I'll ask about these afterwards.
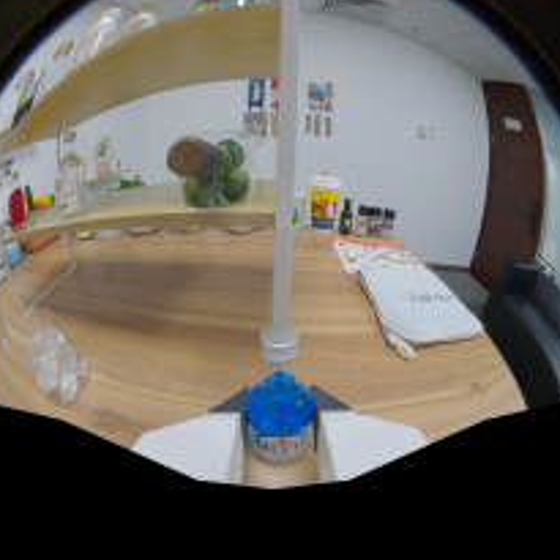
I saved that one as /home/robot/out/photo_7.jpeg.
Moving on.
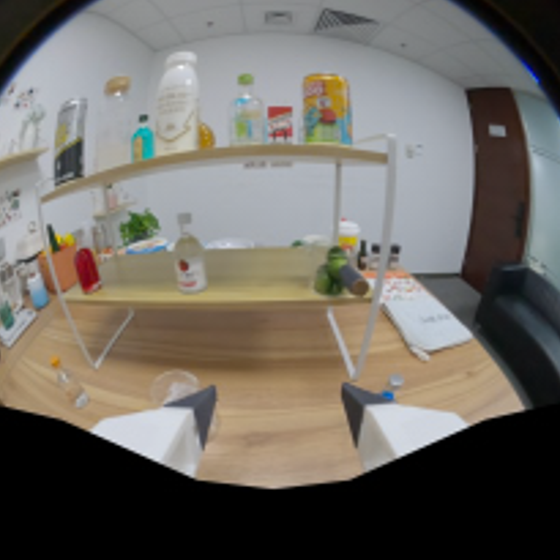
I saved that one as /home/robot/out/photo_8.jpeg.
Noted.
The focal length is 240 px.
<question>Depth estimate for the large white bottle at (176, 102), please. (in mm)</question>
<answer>approx. 186 millimeters</answer>
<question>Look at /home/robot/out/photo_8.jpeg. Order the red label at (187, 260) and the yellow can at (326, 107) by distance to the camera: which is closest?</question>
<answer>the yellow can</answer>
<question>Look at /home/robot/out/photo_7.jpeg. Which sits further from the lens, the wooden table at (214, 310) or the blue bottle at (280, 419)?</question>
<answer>the wooden table</answer>
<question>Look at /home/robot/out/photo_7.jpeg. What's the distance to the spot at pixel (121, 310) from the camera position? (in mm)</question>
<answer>approx. 298 millimeters</answer>
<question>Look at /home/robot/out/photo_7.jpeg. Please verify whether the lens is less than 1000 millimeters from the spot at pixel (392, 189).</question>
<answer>nope</answer>
